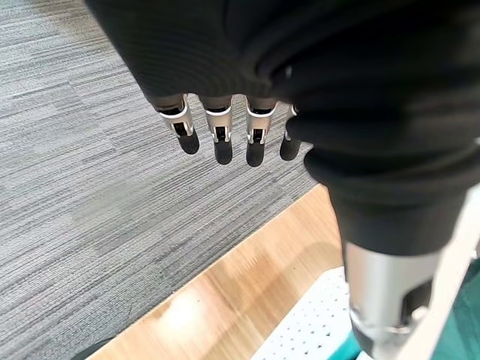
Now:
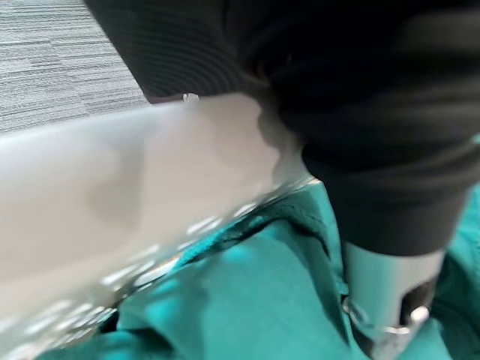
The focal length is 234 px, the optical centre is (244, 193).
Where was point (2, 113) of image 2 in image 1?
[39, 160]
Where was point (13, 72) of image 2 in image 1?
[41, 119]
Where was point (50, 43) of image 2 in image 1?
[69, 84]
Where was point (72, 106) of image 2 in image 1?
[99, 143]
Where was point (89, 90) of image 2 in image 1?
[112, 124]
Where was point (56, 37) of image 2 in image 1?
[73, 76]
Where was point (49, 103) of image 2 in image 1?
[79, 144]
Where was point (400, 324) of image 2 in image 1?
on the gripper
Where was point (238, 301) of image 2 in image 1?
out of view
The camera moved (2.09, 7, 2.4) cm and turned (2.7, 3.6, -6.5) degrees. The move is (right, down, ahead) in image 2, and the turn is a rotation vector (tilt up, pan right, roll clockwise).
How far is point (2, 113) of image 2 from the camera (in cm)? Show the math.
Match in image 1: (39, 160)
Lens distortion: small
Without the rotation = (39, 160) rotated by (-2.7, -3.6, 6.5) degrees = (18, 145)
Shift in y = 145 − 113 = 32 px
Pixels from centre = 145 − 193 = -48 px
Depth = (focal length × move down − pixels from centre × move ahead) ÷ shift = (234 × 7 − (-48) × 2.4) ÷ 32 = (1638 − (-115.2)) ÷ 32 = 1753.2 ÷ 32 = 54.8 cm
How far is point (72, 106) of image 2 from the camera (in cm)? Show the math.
Match in image 1: (99, 143)
Lens distortion: small
Without the rotation = (99, 143) rotated by (-2.7, -3.6, 6.5) degrees = (86, 135)
Shift in y = 135 − 106 = 29 px
Pixels from centre = 135 − 193 = -58 px
Depth = (focal length × move down − pixels from centre × move ahead) ÷ shift = (234 × 7 − (-58) × 2.4) ÷ 29 = (1638 − (-139.2)) ÷ 29 = 1777.2 ÷ 29 = 61.3 cm
